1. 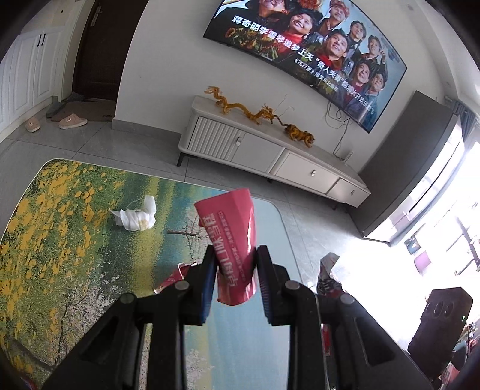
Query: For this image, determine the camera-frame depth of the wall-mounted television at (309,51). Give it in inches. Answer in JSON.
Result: {"answer_in": 32.3}
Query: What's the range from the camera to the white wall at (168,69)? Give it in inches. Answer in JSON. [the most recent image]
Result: {"answer_in": 35.6}
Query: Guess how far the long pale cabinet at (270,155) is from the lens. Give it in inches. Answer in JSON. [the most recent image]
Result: {"answer_in": 46.0}
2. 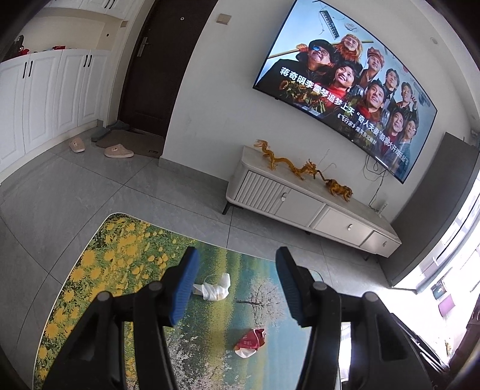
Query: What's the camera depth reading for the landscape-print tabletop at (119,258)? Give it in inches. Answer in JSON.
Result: {"answer_in": 11.6}
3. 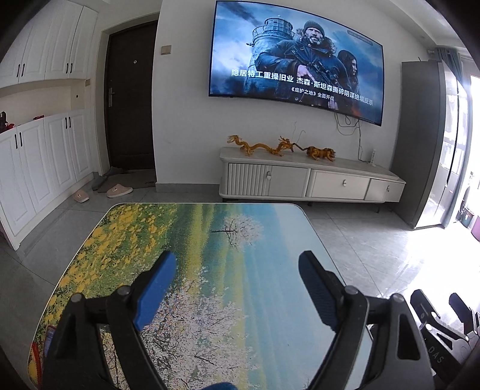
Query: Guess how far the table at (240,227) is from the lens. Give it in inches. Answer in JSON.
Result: {"answer_in": 17.1}
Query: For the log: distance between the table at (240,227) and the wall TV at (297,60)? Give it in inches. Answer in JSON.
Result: {"answer_in": 52.1}
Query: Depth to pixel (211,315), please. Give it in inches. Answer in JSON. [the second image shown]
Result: {"answer_in": 11.2}
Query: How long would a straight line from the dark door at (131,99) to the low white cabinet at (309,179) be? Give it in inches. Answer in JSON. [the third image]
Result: {"answer_in": 82.0}
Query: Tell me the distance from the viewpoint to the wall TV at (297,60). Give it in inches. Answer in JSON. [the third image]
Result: {"answer_in": 39.7}
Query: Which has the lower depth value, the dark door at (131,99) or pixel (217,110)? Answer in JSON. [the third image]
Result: {"answer": "pixel (217,110)"}
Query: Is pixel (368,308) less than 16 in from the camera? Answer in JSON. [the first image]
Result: {"answer": false}
